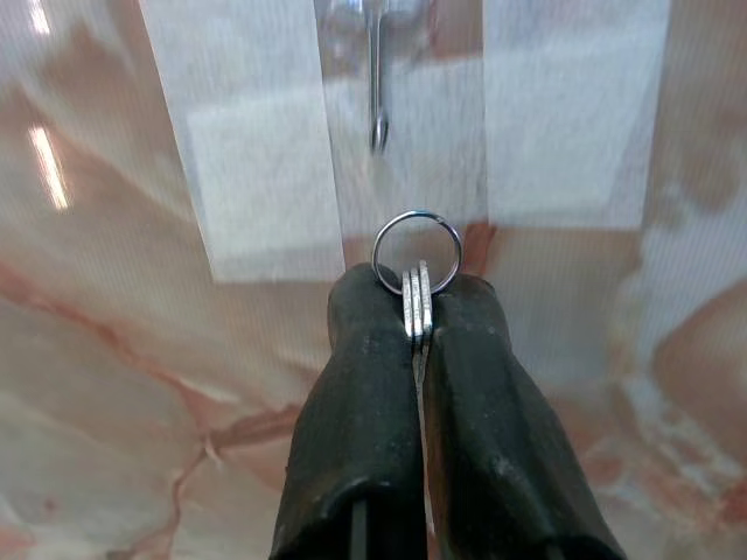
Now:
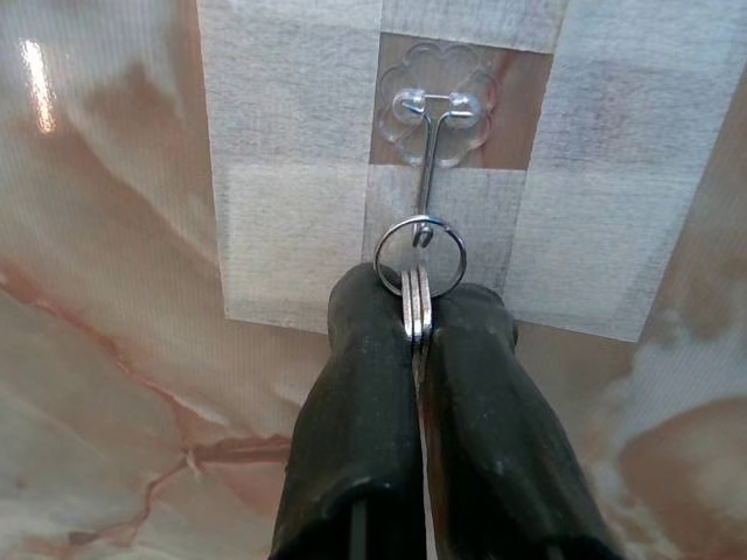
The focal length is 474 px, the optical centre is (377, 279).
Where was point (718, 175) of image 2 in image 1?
[684, 19]
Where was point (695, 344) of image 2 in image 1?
[702, 219]
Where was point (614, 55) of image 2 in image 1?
out of view
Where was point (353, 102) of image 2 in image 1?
[294, 18]
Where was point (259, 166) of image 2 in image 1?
[216, 107]
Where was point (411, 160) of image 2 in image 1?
[363, 69]
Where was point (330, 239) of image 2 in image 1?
[301, 172]
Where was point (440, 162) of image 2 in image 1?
[392, 66]
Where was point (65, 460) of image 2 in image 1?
[89, 471]
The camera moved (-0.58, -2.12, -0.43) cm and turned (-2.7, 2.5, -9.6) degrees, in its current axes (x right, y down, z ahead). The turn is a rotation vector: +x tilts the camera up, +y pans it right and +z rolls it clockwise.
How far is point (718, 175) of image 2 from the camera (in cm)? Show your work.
In image 1: (684, 19)
Lens distortion: small
Without the rotation = (684, 19) rotated by (2.7, -2.5, 9.6) degrees = (703, 51)
Parallax in y = 51 - 175 = -124 px
Pixels from centre = 51 - 279 = -228 px
Depth = (focal length * move down - pixels from centre * move ahead) / parallax = (474 * (-2.12) - (-228) * (-0.43)) / (-124) = (-1004.88 - 98.04) / (-124) = -1102.92 / (-124) = 8.9 cm
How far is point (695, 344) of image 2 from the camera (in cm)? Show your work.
In image 1: (702, 219)
Lens distortion: small
Without the rotation = (702, 219) rotated by (2.7, -2.5, 9.6) degrees = (681, 251)
Parallax in y = 251 - 344 = -93 px
Pixels from centre = 251 - 279 = -28 px
Depth = (focal length * move down - pixels from centre * move ahead) / parallax = (474 * (-2.12) - (-28) * (-0.43)) / (-93) = (-1004.88 - 12.04) / (-93) = -1016.92 / (-93) = 10.9 cm
